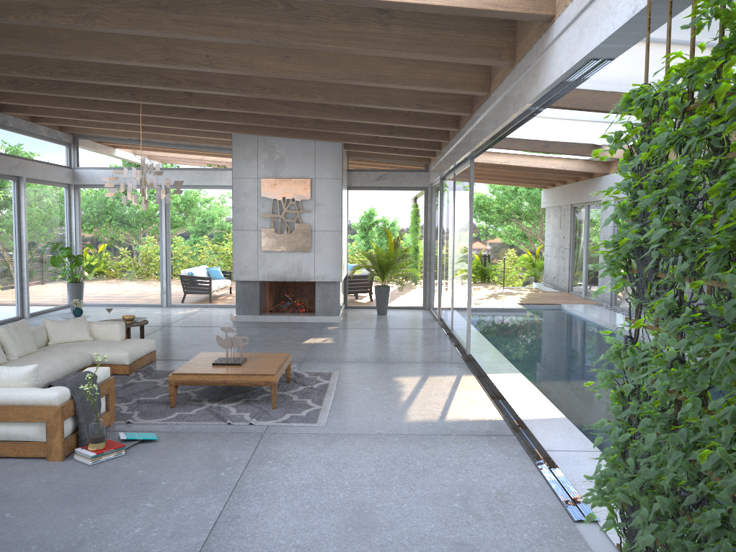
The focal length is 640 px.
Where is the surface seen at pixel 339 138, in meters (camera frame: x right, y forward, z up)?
(-0.50, 11.16, 2.41)

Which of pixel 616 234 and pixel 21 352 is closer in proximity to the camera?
pixel 616 234

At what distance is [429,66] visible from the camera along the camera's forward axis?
6.46 m

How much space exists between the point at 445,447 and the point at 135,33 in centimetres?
432

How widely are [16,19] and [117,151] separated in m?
9.03

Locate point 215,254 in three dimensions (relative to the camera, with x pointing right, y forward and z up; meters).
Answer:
(-3.37, 14.10, 0.47)

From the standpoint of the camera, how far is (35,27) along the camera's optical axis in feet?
21.2

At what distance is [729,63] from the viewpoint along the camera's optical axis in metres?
1.80

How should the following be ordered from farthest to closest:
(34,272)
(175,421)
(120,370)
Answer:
(34,272), (120,370), (175,421)

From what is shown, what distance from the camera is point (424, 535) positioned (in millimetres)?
3675

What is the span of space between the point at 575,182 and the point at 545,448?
13.5m

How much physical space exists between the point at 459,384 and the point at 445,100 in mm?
3353

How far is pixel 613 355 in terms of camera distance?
9.38 ft

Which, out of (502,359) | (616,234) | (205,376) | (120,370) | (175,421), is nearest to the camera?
(616,234)

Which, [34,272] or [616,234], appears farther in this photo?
[34,272]

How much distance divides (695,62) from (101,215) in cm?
1380

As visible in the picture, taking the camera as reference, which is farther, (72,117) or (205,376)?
(72,117)

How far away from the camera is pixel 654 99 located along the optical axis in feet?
8.67

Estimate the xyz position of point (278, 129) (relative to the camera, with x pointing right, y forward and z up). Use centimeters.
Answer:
(-156, 1117, 256)

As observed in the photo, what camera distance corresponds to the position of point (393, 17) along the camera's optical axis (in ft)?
17.3

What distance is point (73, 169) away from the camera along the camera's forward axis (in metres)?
13.9

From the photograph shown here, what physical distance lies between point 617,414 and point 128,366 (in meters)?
6.10

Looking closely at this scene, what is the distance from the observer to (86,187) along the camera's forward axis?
14.0 m
